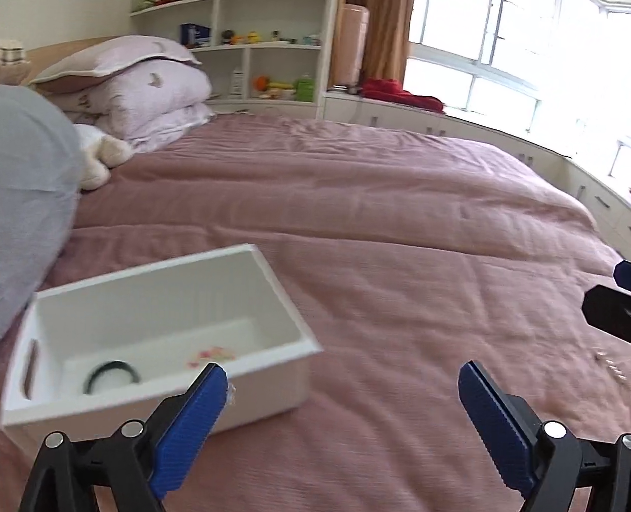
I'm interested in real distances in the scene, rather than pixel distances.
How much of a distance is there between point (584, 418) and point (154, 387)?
0.47 m

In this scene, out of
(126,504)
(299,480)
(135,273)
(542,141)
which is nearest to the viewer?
(126,504)

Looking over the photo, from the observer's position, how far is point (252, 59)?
1339 millimetres

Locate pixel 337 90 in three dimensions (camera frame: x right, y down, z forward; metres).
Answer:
(0.125, -1.082, 1.810)

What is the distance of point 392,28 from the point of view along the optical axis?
1.66m

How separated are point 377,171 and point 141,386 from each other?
0.66m

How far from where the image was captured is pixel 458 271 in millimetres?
469

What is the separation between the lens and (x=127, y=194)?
0.61 meters

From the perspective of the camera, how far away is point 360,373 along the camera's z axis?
31.8 centimetres

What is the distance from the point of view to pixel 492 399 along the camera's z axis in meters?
0.07

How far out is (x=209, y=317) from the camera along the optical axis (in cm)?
37.3

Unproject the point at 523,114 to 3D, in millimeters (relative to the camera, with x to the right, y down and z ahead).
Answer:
(1815, -1322, 2114)

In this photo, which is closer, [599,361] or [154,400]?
[154,400]

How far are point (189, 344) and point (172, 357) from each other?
0.03 m

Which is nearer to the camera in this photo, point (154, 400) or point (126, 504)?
point (126, 504)

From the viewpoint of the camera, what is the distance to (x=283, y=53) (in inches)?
51.53

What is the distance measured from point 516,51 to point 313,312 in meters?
2.86

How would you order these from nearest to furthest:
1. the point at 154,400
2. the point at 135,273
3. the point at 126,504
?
the point at 126,504 < the point at 154,400 < the point at 135,273

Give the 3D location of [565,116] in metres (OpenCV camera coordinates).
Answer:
(2.315, -1.410, 2.011)

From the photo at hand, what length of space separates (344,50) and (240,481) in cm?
207.6

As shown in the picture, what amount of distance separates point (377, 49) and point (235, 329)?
2.11 metres

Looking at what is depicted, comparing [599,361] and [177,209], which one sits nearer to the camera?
[599,361]

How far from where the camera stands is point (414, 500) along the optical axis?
0.19 m
